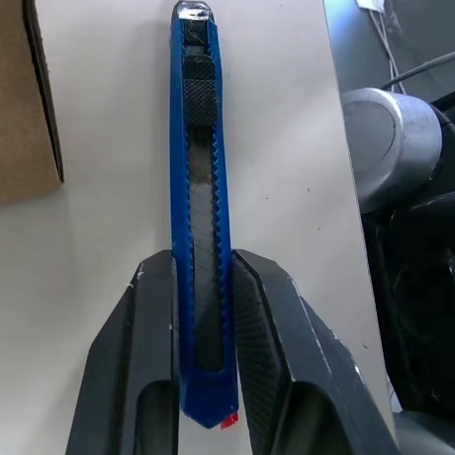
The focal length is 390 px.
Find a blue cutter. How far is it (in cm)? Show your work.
Position in the image: (198, 188)
Endpoints: (171, 215), (228, 212)
Apparent size = √((228 - 171)² + (215 - 212)²) = 57 px
Real size ≈ 1.5 cm
Depth = focal length × real size / apparent size = 390 × 1.5 / 57 = 10.3 cm
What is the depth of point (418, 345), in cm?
26.3
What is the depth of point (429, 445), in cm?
23.6
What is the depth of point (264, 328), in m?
0.067
